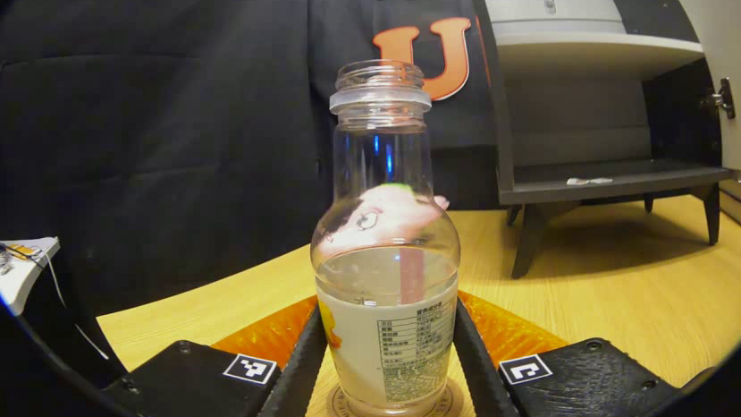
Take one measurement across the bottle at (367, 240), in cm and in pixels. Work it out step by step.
Physical span ~ 5.6 cm
Endpoints: (312, 237), (459, 247)
Span in pixels = sqrt((459 - 312)**2 + (247 - 237)**2) = 147 px
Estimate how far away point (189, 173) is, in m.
0.603
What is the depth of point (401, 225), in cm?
9.6
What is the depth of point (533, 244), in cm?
32.1
